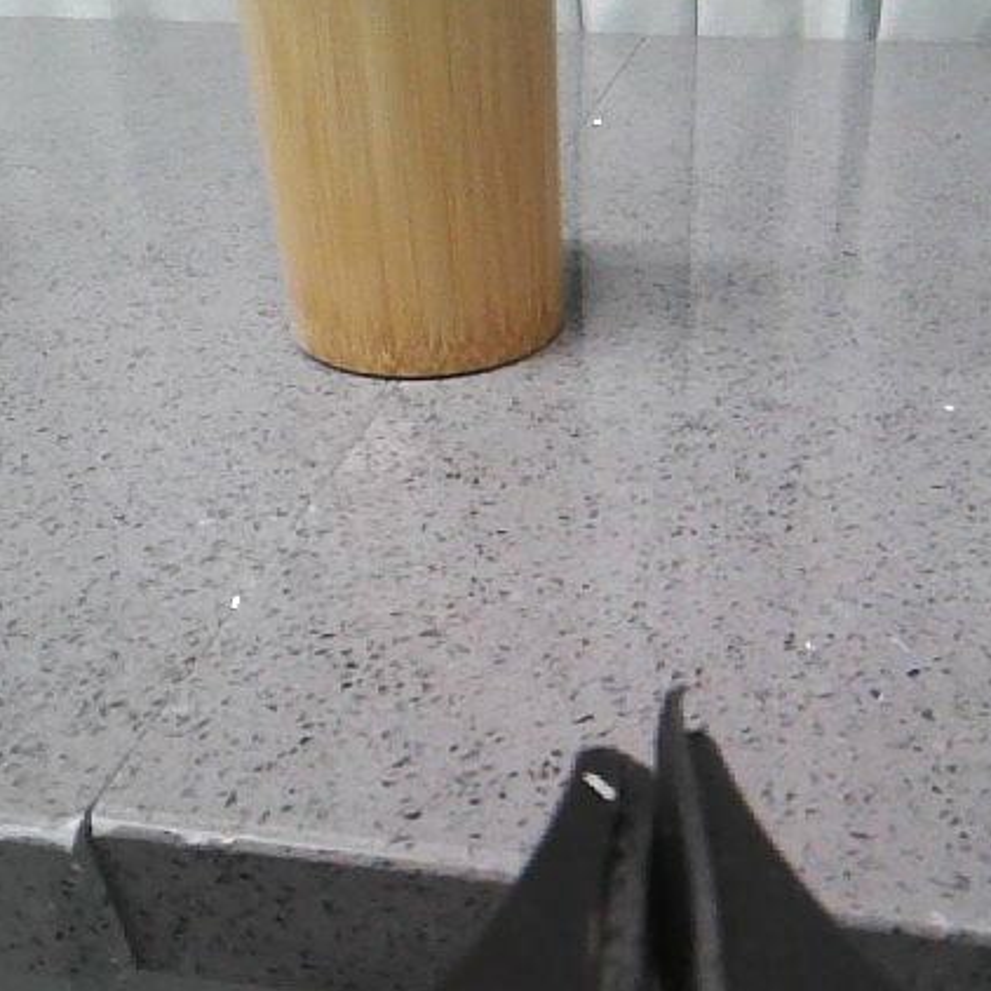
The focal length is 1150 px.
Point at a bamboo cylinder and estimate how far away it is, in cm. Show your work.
Position in the image: (405, 170)
Opposite edges: (267, 182), (563, 169)
Span in pixels = sqrt((563 - 267)**2 + (182 - 169)**2) = 296 px
Real span ~ 7.8 cm
Distance from the camera = focal length * real span / span in pixels = 1150 * 7.8 / 296 = 30.3 cm
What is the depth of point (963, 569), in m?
0.24
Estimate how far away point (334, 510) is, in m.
0.26
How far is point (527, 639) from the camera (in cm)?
22.4
